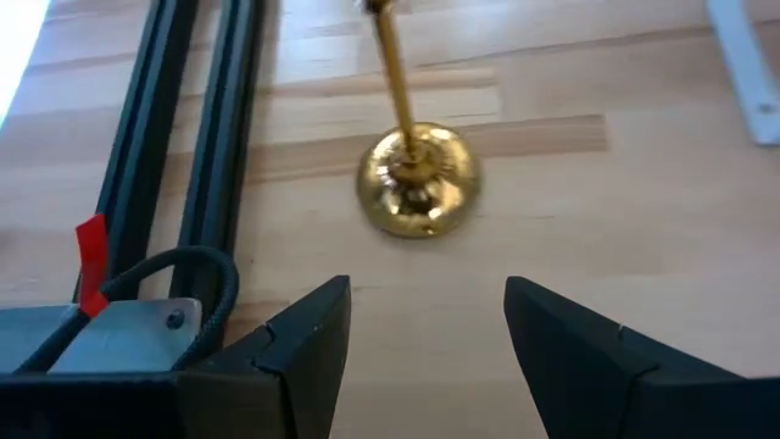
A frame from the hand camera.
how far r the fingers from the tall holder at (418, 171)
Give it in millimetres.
100
